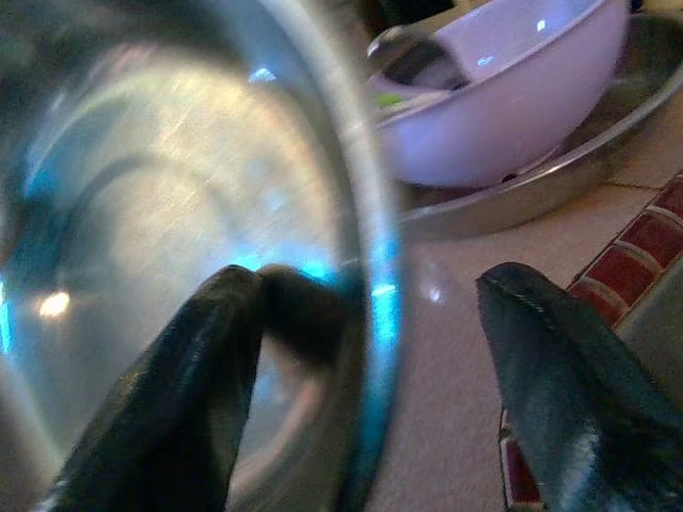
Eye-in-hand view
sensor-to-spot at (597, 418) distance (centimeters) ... 5.7
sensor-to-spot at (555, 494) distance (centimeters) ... 6.5
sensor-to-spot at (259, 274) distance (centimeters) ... 10.0
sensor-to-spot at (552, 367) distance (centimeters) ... 6.6
